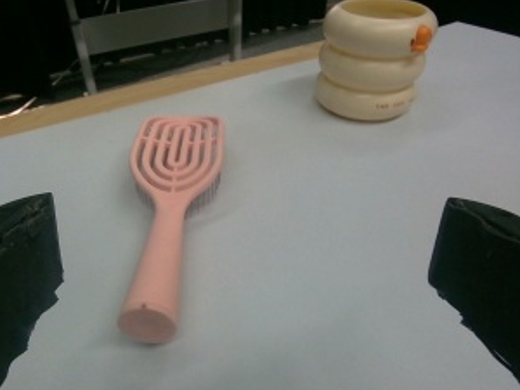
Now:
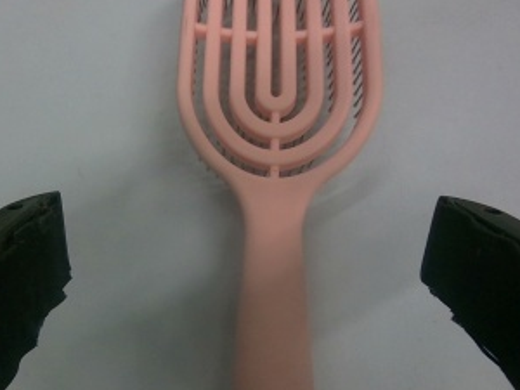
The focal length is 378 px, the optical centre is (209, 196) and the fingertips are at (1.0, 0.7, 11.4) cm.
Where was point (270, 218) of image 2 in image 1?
[168, 207]
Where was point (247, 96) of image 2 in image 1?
[163, 161]
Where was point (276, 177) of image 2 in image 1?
[173, 192]
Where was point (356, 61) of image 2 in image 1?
[212, 150]
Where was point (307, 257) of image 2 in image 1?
[191, 243]
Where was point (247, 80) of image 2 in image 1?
[163, 156]
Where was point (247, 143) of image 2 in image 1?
[160, 178]
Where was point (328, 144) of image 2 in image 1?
[198, 178]
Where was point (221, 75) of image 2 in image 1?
[152, 156]
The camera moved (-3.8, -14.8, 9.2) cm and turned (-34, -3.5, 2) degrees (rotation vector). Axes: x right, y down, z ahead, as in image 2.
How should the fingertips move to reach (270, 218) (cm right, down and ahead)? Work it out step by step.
Same point in image 1: (168, 207)
Lens distortion: small
With the camera's turn undone = (168, 207) rotated by (34, 3.5, -2) degrees = (183, -41)
Disparity in y = -41 - 218 = -259 px
Pixels from centre = -41 - 196 = -237 px
Depth = (focal length * move down - pixels from centre * move ahead) / disparity = (378 * (-14.8) - (-237) * 9.2) / (-259) = (-5594.4 - (-2180.4)) / (-259) = -3414 / (-259) = 13.2 cm
Right of the camera = (x - centre x) * depth / focal length = (270 - 209) * 13.2 / 378 = 2.1 cm
Down from the camera = (y - centre y) * depth / focal length = (218 - 196) * 13.2 / 378 = 0.8 cm
Offset = (right, down, depth) - fingertips = (2.1, 0.8, 13.2) - (1.0, 0.7, 11.4) = (1.1, 0.1, 1.8) cm
Between the fingers? no
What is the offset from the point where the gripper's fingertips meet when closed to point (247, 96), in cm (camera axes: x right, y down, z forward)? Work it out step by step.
Same point in image 1: (163, 161)
Lens distortion: small
With the camera's turn undone = (163, 161) rotated by (34, 3.5, -2) degrees = (171, -110)
Disparity in y = -110 - 96 = -206 px
Pixels from centre = -110 - 196 = -306 px
Depth = (focal length * move down - pixels from centre * move ahead) / disparity = (378 * (-14.8) - (-306) * 9.2) / (-206) = (-5594.4 - (-2815.2)) / (-206) = -2779.2 / (-206) = 13.5 cm
Right of the camera = (x - centre x) * depth / focal length = (247 - 209) * 13.5 / 378 = 1.4 cm
Down from the camera = (y - centre y) * depth / focal length = (96 - 196) * 13.5 / 378 = -3.6 cm
Offset = (right, down, depth) - fingertips = (1.4, -3.6, 13.5) - (1.0, 0.7, 11.4) = (0.4, -4.3, 2.1) cm
Between the fingers? no
